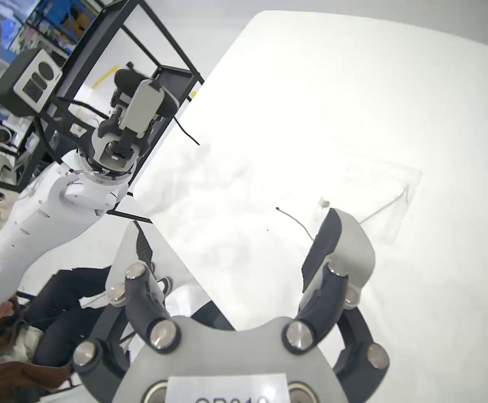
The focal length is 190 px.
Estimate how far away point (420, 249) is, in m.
0.216
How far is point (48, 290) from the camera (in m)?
0.762
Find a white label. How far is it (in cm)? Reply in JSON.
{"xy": [249, 388], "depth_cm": 5.6}
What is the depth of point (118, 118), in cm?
17.8
